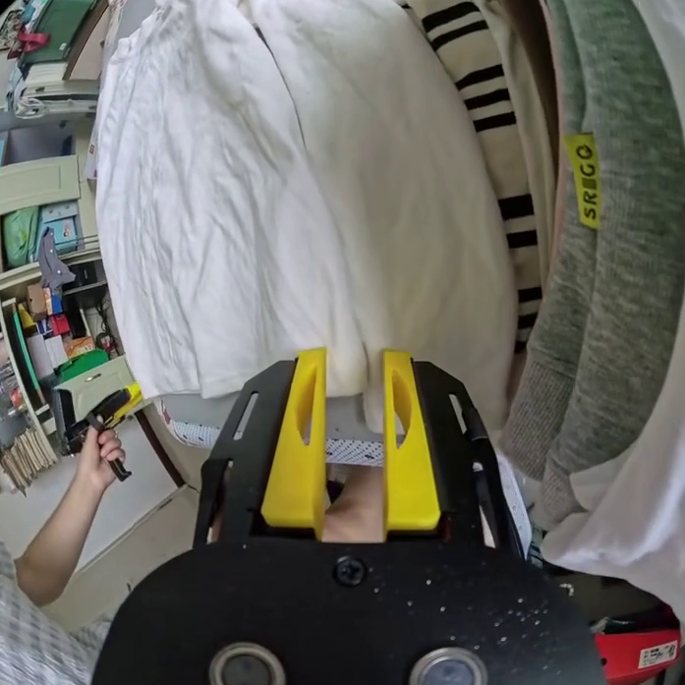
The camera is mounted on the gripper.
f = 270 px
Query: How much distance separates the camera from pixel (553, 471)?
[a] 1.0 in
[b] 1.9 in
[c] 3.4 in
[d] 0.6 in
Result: c
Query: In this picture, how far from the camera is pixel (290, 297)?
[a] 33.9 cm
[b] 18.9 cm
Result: b
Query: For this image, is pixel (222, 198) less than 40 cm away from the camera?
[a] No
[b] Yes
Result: b
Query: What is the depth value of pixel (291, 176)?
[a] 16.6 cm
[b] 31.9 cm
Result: a
